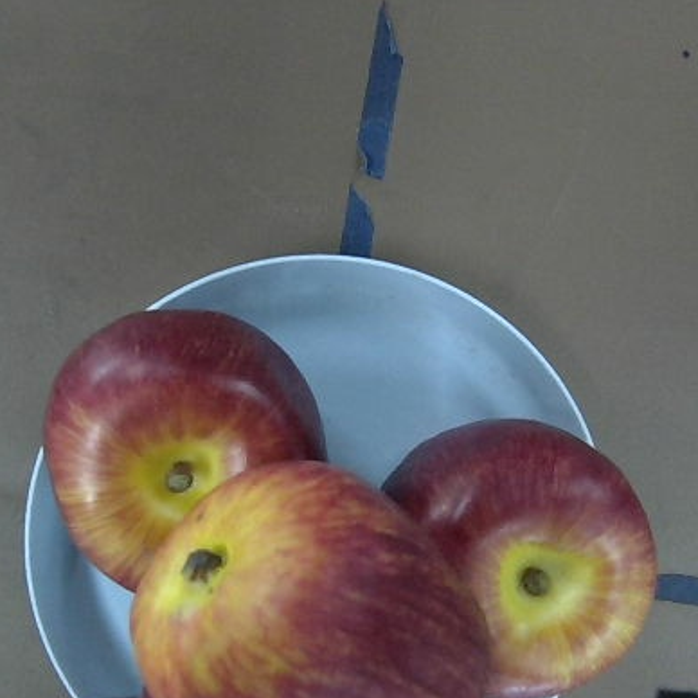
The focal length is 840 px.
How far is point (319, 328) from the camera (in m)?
0.267
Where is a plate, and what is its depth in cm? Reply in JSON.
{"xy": [402, 355], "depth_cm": 26.8}
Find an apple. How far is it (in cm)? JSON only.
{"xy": [529, 511], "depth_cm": 21.3}
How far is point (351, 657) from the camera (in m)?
0.153
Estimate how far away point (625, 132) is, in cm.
26.7
